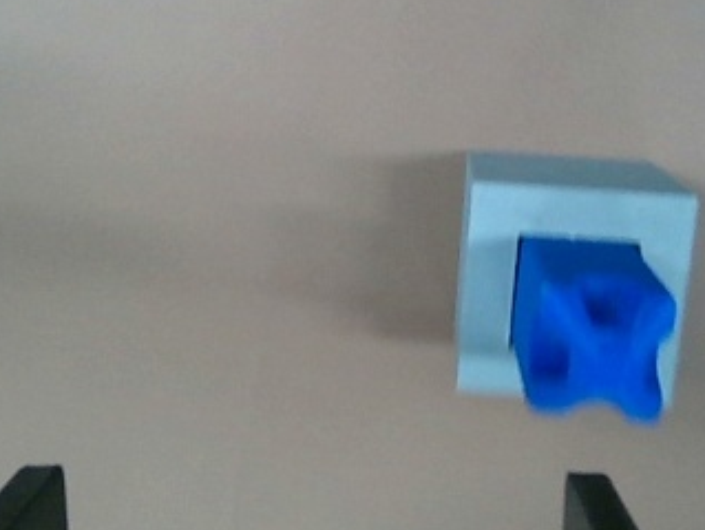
Find the distance between the spot at pixel column 681, row 138 and the camera.
=> 40.8 centimetres
The spot at pixel column 193, row 526 closer than the spot at pixel column 23, row 47? Reply YES or NO.
=> NO
So how far away from us is the spot at pixel column 421, row 73 in this picture?
=> 40.9 centimetres
distance from camera to the spot at pixel column 356, row 336?
=> 45.2 centimetres
